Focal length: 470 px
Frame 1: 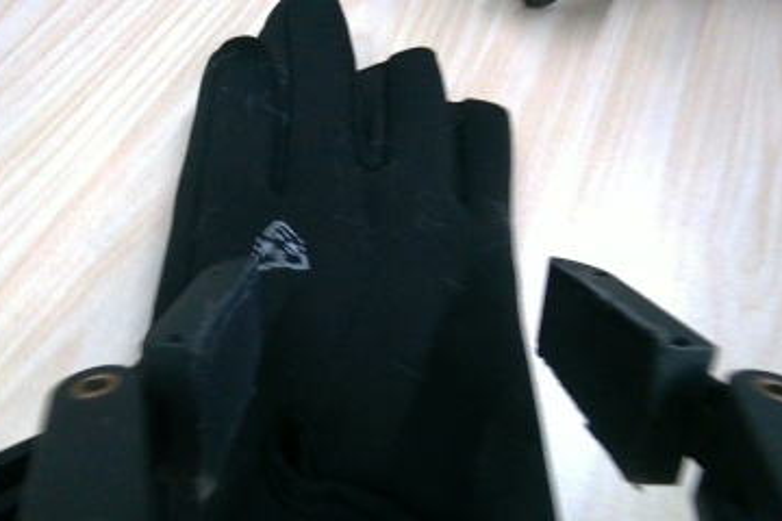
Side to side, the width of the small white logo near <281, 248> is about 15 mm.
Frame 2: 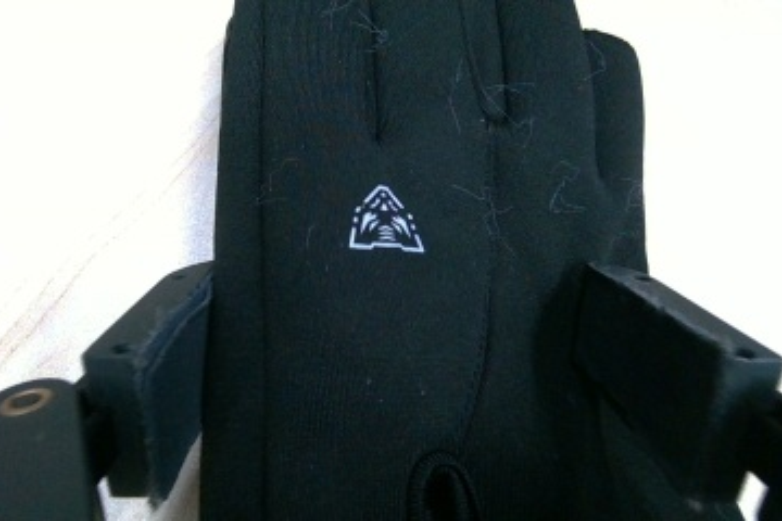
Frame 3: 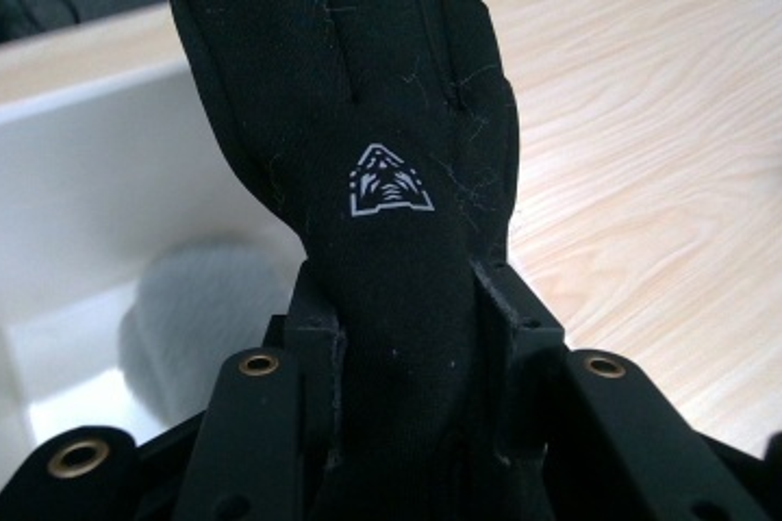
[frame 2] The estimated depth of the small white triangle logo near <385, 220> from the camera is 91 mm.
